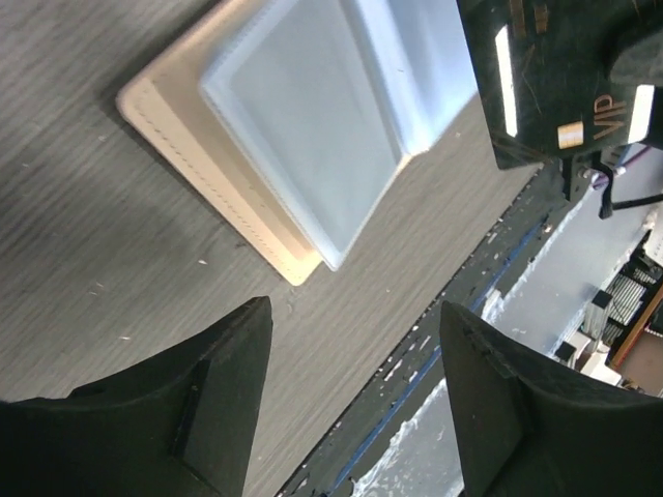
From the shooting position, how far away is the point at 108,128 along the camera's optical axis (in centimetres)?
11.9

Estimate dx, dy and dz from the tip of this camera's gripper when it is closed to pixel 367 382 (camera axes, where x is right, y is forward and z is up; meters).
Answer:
(0.017, 0.148, -0.071)

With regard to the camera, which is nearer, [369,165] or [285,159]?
[285,159]

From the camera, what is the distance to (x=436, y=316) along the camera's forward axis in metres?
0.322

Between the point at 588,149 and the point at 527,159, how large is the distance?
0.022 m

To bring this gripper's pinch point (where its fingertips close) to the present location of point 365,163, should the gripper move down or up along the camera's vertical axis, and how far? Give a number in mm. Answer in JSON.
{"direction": "up", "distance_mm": 52}

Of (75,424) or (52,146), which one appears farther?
(52,146)

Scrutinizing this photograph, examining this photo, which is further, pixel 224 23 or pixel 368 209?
pixel 368 209

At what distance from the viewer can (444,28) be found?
0.173 meters

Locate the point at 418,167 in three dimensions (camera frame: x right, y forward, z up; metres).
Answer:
(0.043, 0.218, 0.040)

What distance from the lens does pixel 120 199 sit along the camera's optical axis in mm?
129

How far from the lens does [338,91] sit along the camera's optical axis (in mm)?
148

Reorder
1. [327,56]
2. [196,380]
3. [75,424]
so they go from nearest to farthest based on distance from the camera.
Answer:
1. [75,424]
2. [196,380]
3. [327,56]

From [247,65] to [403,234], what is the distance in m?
0.141

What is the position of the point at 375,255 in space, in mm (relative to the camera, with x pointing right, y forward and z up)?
(23, 230, -3)

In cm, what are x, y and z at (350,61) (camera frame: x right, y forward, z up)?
(0.7, 14.9, 6.2)

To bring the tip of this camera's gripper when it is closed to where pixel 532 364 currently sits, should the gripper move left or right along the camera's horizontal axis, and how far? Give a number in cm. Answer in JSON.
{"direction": "right", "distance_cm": 3.2}

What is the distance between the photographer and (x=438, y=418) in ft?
1.429

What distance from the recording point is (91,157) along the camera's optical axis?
119 mm

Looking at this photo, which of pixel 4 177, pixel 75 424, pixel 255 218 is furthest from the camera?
pixel 255 218

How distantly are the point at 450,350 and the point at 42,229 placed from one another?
0.369ft

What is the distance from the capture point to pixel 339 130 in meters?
0.155

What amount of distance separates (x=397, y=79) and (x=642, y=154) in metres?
0.456

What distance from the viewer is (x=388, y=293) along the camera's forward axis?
0.258 meters

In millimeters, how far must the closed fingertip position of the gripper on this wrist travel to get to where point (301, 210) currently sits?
36

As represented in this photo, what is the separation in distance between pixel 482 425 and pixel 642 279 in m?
3.876

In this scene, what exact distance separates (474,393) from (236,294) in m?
0.107
